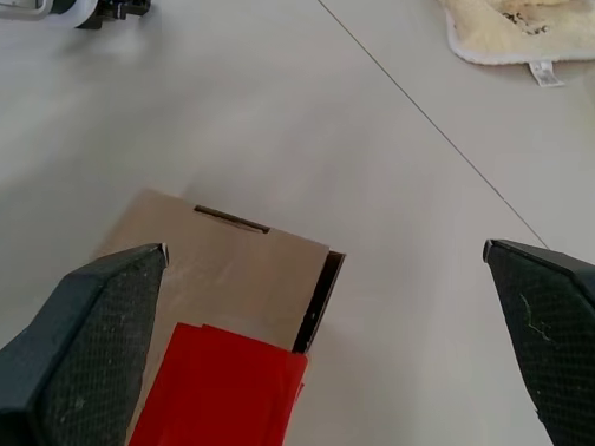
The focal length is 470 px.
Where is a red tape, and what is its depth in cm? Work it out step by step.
Position in the image: (220, 408)
Endpoints: (151, 388), (285, 428)
Span in the image = √((285 − 151)² + (428 − 388)²) = 140 px
Real span ≈ 4.4 cm
Distance from the camera = focal length × real span / span in the image = 470 × 4.4 / 140 = 14.8 cm
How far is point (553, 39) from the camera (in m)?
0.442
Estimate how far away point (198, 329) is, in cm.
15.9
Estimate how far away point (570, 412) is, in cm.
7.2
